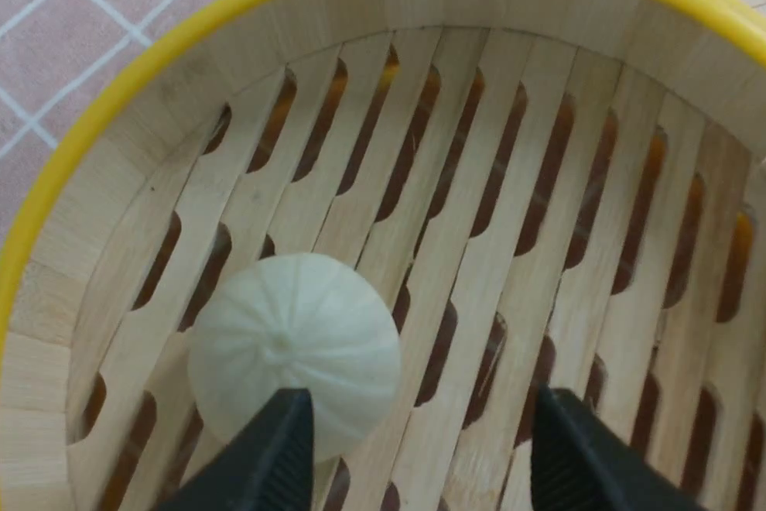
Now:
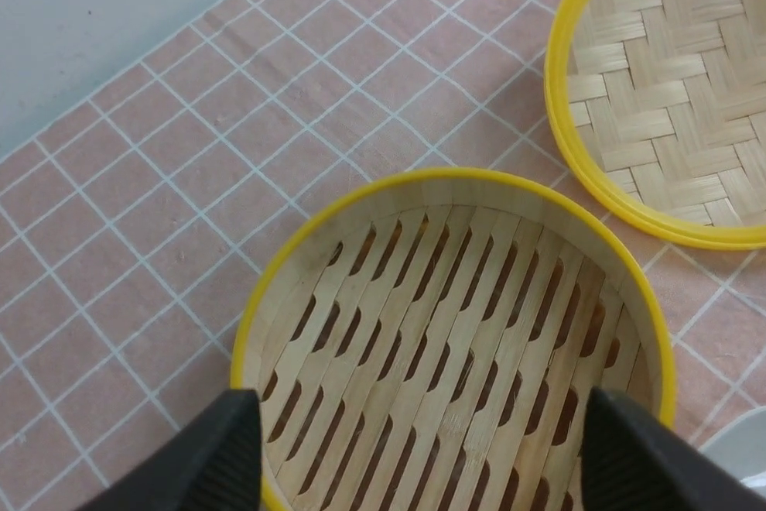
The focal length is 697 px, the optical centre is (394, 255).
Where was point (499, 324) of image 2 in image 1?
[550, 263]
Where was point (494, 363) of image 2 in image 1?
[546, 341]
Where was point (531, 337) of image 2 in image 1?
[616, 285]
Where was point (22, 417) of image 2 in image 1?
out of view
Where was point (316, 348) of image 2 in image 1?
[185, 321]
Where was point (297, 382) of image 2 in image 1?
[147, 396]
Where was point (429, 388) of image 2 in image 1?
[419, 398]
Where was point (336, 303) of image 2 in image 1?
[223, 228]
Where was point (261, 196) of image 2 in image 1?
[79, 22]
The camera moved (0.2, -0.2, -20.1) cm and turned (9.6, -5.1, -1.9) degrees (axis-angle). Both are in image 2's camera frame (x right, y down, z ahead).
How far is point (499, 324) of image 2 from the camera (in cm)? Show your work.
Match in image 1: (550, 263)
Lens distortion: small
With the camera's turn undone = (550, 263) rotated by (-9.6, 5.1, 1.9) degrees = (618, 389)
Disparity in x = 618 − 499 = 119 px
Pixels from centre = 618 − 394 = 224 px
Depth = (focal length × move right − pixels from centre × move ahead) ÷ disparity = (697 × 0.2 − 224 × (-20.1)) ÷ 119 = (139.4 − (-4502.4)) ÷ 119 = 4641.8 ÷ 119 = 39.0 cm
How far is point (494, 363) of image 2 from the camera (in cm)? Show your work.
Match in image 1: (546, 341)
Lens distortion: small
With the camera's turn undone = (546, 341) rotated by (-9.6, 5.1, 1.9) degrees = (614, 473)
Disparity in x = 614 − 494 = 120 px
Pixels from centre = 614 − 394 = 220 px
Depth = (focal length × move right − pixels from centre × move ahead) ÷ disparity = (697 × 0.2 − 220 × (-20.1)) ÷ 120 = (139.4 − (-4422)) ÷ 120 = 4561.4 ÷ 120 = 38.0 cm
